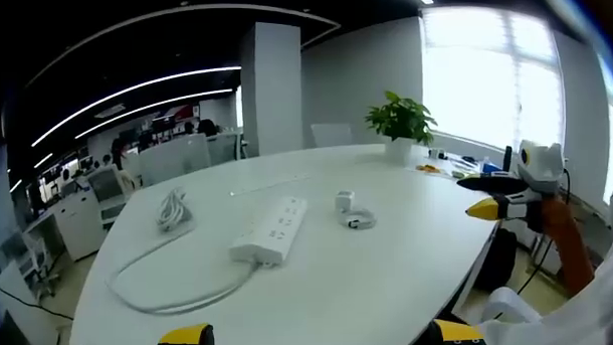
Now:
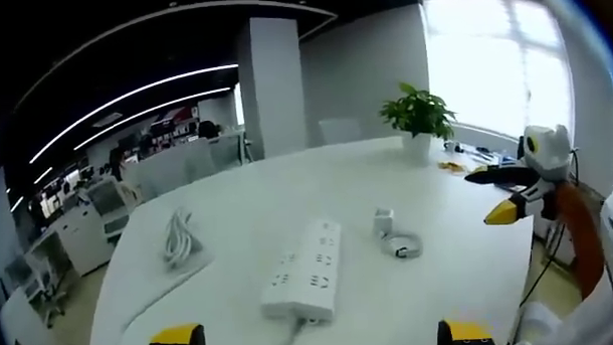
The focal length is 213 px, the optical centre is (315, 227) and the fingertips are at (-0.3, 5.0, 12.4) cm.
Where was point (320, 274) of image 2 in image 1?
[278, 230]
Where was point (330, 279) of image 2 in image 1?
[286, 234]
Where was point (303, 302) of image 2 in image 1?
[260, 245]
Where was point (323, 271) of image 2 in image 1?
[281, 228]
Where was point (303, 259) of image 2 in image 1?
[269, 220]
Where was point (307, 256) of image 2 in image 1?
[272, 219]
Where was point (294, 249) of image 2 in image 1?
[263, 215]
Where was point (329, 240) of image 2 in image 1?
[292, 210]
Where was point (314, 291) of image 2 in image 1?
[271, 240]
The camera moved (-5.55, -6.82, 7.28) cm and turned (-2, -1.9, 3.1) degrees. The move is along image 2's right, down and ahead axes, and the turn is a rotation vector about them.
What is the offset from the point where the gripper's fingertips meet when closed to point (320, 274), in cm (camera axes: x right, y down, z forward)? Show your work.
Match in image 1: (278, 230)
Lens distortion: small
Corrected for the turn = (278, 230) rotated by (2, 1.9, -3.1) degrees = (285, 224)
Shift in y = 224 − 274 = -50 px
Pixels from centre = 224 − 227 = -3 px
Depth = (focal length × move down − pixels from centre × move ahead) / shift = (213 × (-6.82) − (-3) × 7.28) / (-50) = (-1452.66 − (-21.84)) / (-50) = -1430.82 / (-50) = 28.6 cm
Right of the camera = (x − centre x) × depth / focal length = (320 − 315) × 28.6 / 213 = 0.7 cm
Down from the camera = (y − centre y) × depth / focal length = (274 − 227) × 28.6 / 213 = 6.3 cm
Offset = (right, down, depth) − fingertips = (0.7, 6.3, 28.6) − (-0.3, 5.0, 12.4) = (1.0, 1.3, 16.2) cm
Would the fingertips close on that exact spot? no
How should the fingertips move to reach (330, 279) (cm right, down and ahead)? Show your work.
Match in image 1: (286, 234)
Lens distortion: small
Corrected for the turn = (286, 234) rotated by (2, 1.9, -3.1) degrees = (293, 228)
Shift in y = 228 − 279 = -51 px
Pixels from centre = 228 − 227 = 1 px
Depth = (focal length × move down − pixels from centre × move ahead) / shift = (213 × (-6.82) − 1 × 7.28) / (-51) = (-1452.66 − 7.28) / (-51) = -1459.94 / (-51) = 28.6 cm
Right of the camera = (x − centre x) × depth / focal length = (330 − 315) × 28.6 / 213 = 2.0 cm
Down from the camera = (y − centre y) × depth / focal length = (279 − 227) × 28.6 / 213 = 7.0 cm
Offset = (right, down, depth) − fingertips = (2.0, 7.0, 28.6) − (-0.3, 5.0, 12.4) = (2.3, 2.0, 16.2) cm
Would the fingertips close on that exact spot? no
